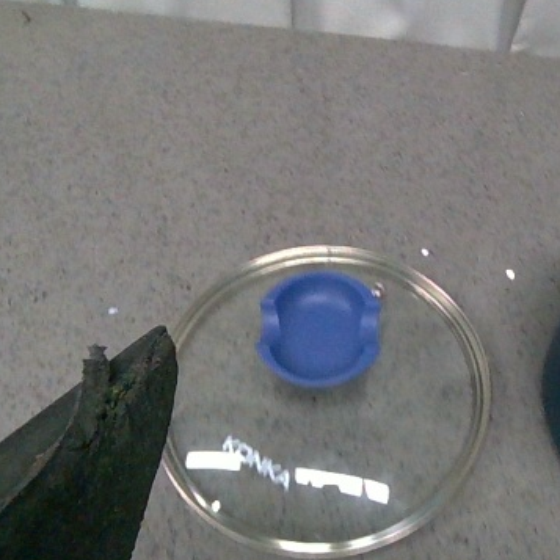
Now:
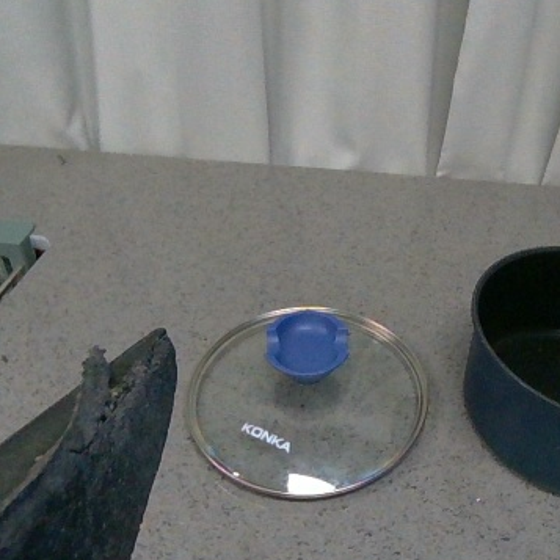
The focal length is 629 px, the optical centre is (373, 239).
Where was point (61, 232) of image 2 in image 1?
[15, 122]
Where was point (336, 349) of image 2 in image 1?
[361, 338]
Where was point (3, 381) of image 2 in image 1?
out of view
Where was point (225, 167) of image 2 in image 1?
[233, 31]
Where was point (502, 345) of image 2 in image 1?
out of view
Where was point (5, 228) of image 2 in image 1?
out of view
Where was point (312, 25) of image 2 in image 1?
out of view
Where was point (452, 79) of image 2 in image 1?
out of view
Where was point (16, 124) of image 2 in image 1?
out of view
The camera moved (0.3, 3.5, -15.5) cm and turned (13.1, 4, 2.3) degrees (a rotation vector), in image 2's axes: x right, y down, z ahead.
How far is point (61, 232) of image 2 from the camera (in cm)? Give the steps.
In image 1: (15, 122)
Lens distortion: small
With the camera's turn undone = (15, 122) rotated by (-13.1, -4, -2.3) degrees = (-42, 281)
Parallax in x = -42 − 61 = -103 px
Pixels from centre = -42 − 373 = -415 px
Depth = (focal length × move right − pixels from centre × move ahead) / parallax = (629 × 0.3 − (-415) × (-15.5)) / (-103) = (188.7 − 6432.5) / (-103) = -6243.8 / (-103) = 60.6 cm
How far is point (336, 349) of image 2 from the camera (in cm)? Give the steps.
In image 1: (361, 338)
Lens distortion: small
With the camera's turn undone = (361, 338) rotated by (-13.1, -4, -2.3) degrees = (322, 496)
Parallax in y = 496 − 349 = 147 px
Pixels from centre = 496 − 239 = 257 px
Depth = (focal length × move down − pixels from centre × move ahead) / parallax = (629 × 3.5 − 257 × (-15.5)) / 147 = (2201.5 − (-3983.5)) / 147 = 6185 / 147 = 42.1 cm
